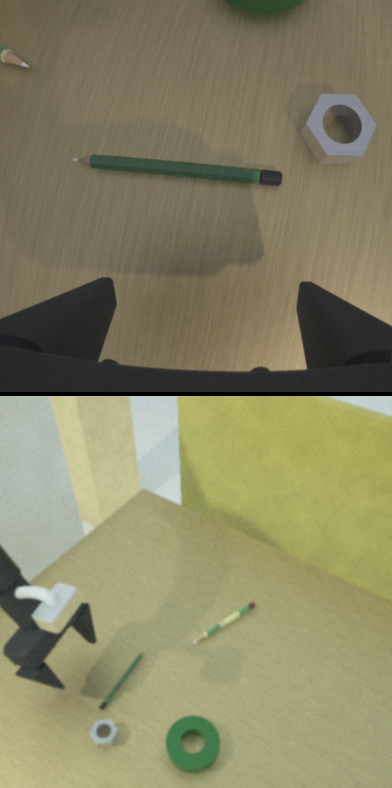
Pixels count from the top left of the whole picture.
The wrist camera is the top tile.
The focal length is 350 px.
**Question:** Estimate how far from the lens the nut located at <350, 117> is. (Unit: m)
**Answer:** 0.166 m

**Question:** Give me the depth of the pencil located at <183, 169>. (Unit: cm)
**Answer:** 17.4 cm

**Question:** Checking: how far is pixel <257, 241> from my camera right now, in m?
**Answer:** 0.172 m

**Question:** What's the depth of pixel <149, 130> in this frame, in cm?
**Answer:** 18.6 cm

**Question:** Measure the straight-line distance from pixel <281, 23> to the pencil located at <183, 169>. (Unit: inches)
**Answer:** 4.2 in

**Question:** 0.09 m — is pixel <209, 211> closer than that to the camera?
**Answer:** nope

